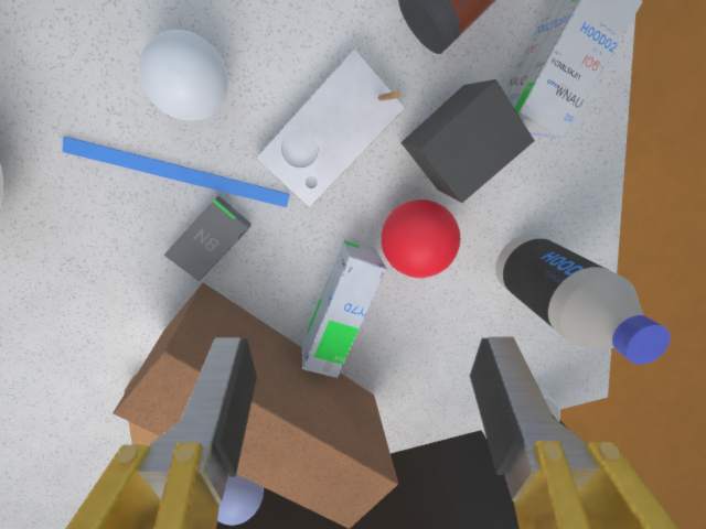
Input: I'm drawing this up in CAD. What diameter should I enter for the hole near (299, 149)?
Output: About 3 centimetres.
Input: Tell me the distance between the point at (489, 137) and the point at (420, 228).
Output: About 8 centimetres.
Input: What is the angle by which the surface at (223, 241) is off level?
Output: About 0 deg.
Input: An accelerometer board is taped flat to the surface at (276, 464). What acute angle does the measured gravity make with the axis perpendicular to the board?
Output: About 0 deg.
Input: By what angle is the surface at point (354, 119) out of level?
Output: About 0 deg.
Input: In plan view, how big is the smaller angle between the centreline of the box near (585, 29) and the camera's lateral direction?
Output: About 65 deg.
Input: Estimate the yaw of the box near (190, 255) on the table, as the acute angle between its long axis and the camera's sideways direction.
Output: About 44 deg.
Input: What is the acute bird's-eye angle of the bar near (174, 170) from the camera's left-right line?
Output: About 16 deg.
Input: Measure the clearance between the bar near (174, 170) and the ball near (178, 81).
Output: About 4 centimetres.
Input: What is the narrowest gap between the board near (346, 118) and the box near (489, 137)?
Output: About 2 centimetres.
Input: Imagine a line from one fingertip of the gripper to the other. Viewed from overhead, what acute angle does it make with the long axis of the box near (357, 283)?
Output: About 68 deg.
